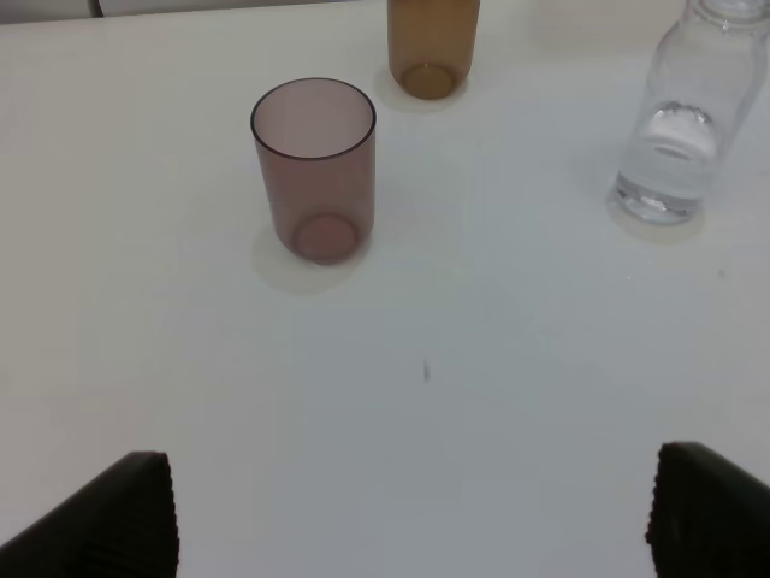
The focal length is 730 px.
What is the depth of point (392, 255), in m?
0.45
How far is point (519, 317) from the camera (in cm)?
41.5
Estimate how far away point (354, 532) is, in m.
0.34
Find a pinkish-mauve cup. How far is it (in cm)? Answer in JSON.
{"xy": [317, 169], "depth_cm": 37.6}
